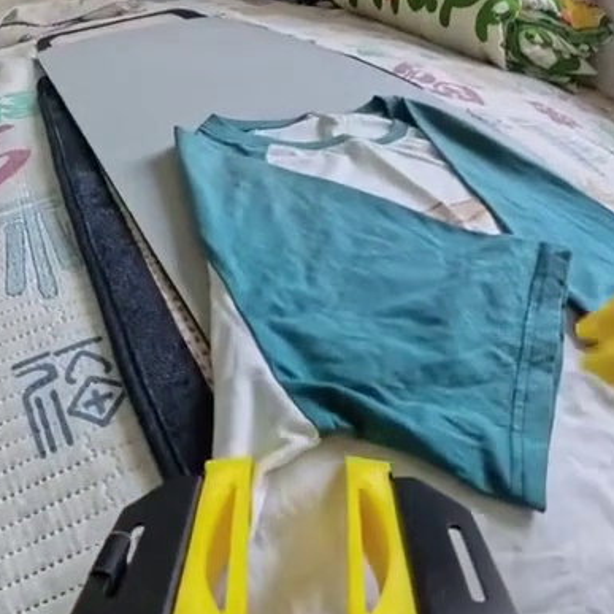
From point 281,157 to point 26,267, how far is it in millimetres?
337

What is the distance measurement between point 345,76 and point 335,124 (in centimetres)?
37.5

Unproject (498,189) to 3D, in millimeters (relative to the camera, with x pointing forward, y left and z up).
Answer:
(615, -267, 179)

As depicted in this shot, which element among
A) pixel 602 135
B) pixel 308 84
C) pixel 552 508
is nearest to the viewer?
pixel 552 508

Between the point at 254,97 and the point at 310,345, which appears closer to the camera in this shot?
the point at 310,345

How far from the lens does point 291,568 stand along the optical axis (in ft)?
0.782

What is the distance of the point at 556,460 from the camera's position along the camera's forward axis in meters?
0.306

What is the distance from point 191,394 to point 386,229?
0.281 metres

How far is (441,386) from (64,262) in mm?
396

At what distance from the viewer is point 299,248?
0.448m

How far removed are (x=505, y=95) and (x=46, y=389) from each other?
4.612 ft

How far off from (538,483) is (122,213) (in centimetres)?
49.2

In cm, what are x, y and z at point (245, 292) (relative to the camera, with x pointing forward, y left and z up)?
(38.7, 5.2, 1.3)

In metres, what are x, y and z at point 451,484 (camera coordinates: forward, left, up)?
(0.284, -0.102, -0.118)

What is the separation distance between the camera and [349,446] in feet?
0.982

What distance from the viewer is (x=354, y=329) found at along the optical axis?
374 mm

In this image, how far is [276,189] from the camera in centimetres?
53.0

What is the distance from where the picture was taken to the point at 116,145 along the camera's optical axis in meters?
0.623

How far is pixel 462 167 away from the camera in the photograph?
64.2 centimetres

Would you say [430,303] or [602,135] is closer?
[430,303]

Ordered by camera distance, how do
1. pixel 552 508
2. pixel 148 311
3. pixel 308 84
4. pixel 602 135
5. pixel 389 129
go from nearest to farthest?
pixel 552 508 → pixel 148 311 → pixel 389 129 → pixel 308 84 → pixel 602 135

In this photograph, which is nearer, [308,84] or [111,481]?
[111,481]

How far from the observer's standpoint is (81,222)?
1.578 feet
